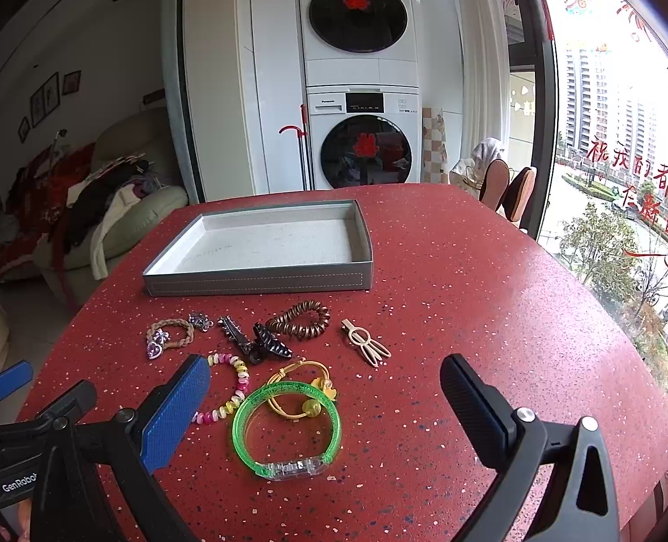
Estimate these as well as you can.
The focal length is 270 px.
<question>Quick check: how far is the heart charm located at [154, 348] from the beige clip located at [366, 342]? Use millimetres.</question>
<answer>209</answer>
<question>Estimate how far from the lens the red speckled table located at [464, 309] is. Use millimetres.</question>
<answer>268</answer>
<question>Work out how far the empty grey tray located at [256, 282] is from the red speckled table located at [464, 309]. Use millimetres.</question>
<answer>231</answer>
<question>Please compare the heart charm located at [154, 348] and the empty grey tray located at [256, 282] and say which is nearer to the camera.</question>
<answer>heart charm</answer>
<question>How far are the spot at pixel [506, 169] and the spot at pixel [399, 356] from each other? Use millimetres.</question>
<answer>986</answer>
<question>Which is at a greater distance from the camera, the spot at pixel [270, 104] or the beige clip located at [366, 342]?</question>
<answer>spot at pixel [270, 104]</answer>
